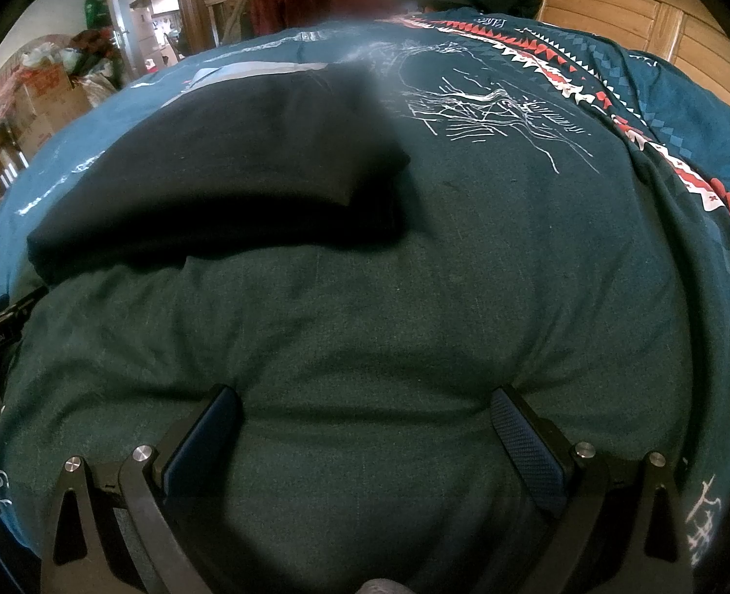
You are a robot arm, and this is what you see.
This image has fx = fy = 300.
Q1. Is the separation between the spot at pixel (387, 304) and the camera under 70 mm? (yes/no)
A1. No.

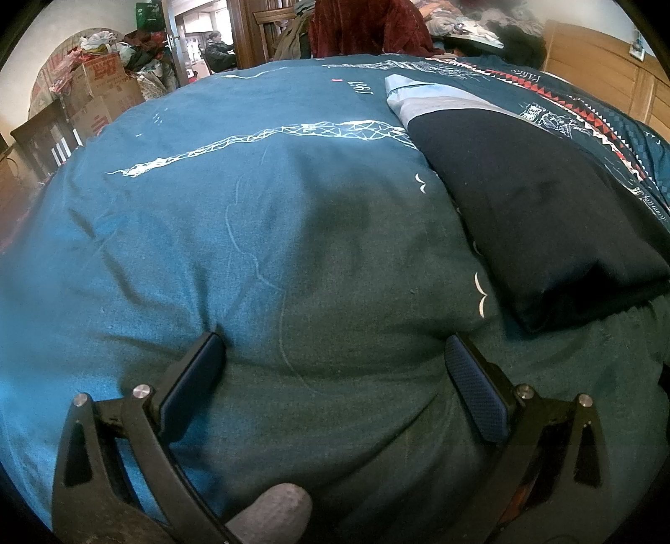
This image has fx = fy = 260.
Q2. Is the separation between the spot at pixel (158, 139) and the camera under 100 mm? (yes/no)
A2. No.

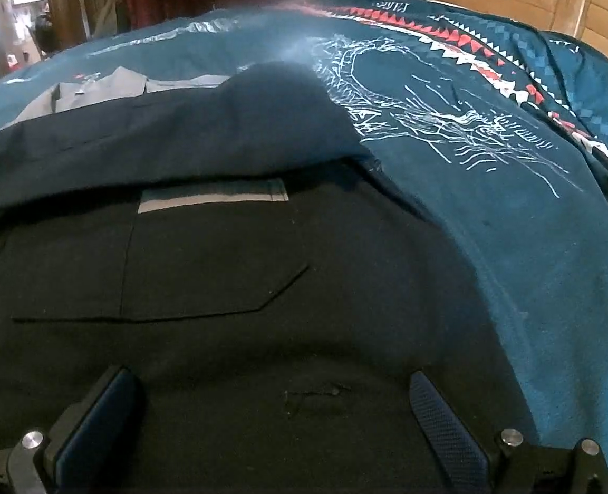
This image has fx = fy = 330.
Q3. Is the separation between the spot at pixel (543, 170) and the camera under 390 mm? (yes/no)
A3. Yes.

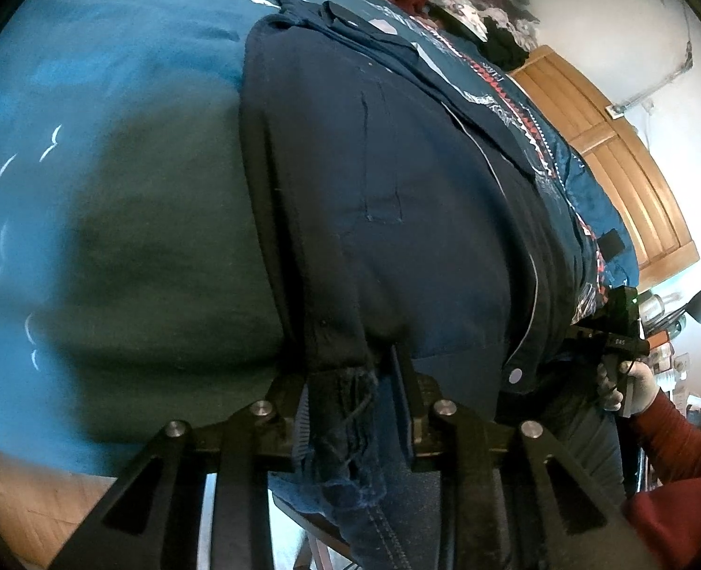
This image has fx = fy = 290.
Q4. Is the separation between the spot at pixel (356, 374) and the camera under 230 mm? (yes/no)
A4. Yes.

